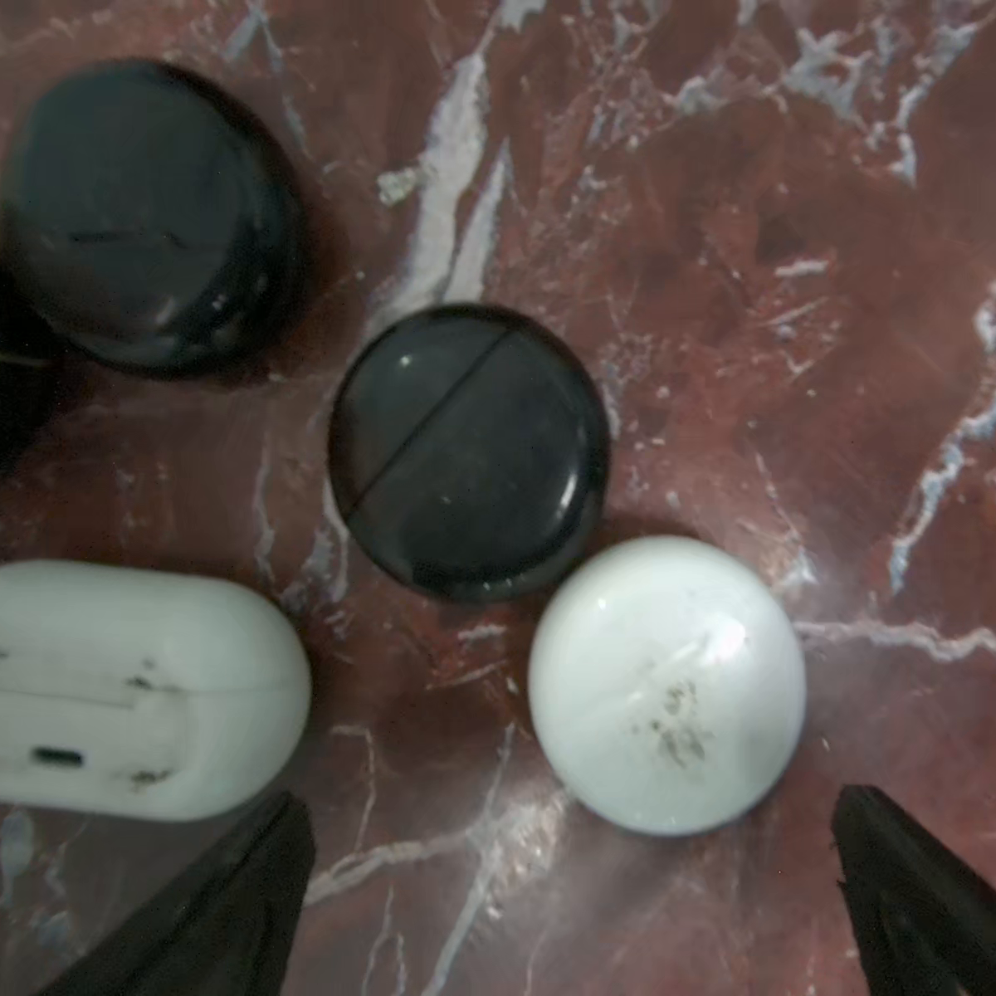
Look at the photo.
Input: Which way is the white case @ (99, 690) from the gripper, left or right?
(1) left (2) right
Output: (1)
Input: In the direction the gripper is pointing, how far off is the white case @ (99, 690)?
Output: 0.7 centimeters.
